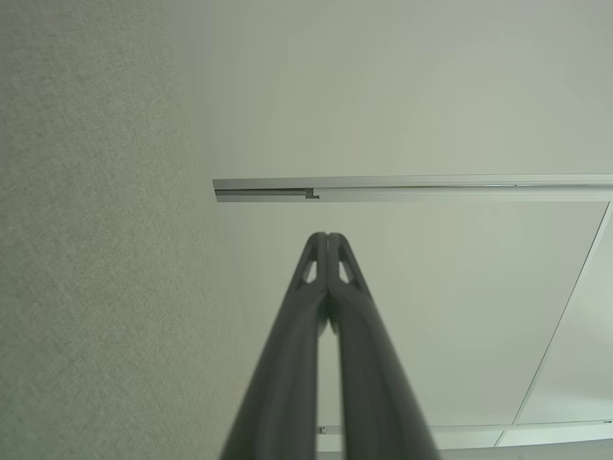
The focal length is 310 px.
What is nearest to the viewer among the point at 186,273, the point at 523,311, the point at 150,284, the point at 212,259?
the point at 150,284

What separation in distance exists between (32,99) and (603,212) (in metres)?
1.02

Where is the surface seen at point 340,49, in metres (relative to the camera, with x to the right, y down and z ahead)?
(0.068, -0.360, 0.610)

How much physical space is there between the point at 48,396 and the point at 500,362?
3.745 ft

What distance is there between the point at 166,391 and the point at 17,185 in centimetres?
21.3

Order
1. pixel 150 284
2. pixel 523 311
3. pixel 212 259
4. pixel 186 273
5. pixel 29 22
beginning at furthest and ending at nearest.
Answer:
pixel 523 311 → pixel 212 259 → pixel 186 273 → pixel 150 284 → pixel 29 22

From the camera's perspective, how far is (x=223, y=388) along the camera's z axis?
0.43m

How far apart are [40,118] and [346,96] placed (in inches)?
22.38

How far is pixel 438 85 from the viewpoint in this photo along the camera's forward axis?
2.048 feet

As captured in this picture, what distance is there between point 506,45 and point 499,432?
1304mm

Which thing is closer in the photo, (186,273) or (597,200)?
(186,273)

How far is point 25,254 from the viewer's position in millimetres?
172

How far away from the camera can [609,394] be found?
0.97 metres

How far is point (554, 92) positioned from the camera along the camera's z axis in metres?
0.60

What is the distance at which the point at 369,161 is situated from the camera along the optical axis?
71.3cm

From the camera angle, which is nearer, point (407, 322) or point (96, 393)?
point (96, 393)

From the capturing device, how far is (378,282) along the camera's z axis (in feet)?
2.83

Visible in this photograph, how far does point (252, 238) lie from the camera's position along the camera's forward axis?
0.84m

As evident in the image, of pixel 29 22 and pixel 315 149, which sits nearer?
pixel 29 22

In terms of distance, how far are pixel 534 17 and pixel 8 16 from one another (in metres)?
0.78

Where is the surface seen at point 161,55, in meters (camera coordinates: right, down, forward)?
(-0.140, -0.170, 0.309)

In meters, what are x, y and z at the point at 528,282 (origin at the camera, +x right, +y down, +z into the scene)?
(0.617, 0.146, 0.823)

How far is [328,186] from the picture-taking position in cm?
75.1
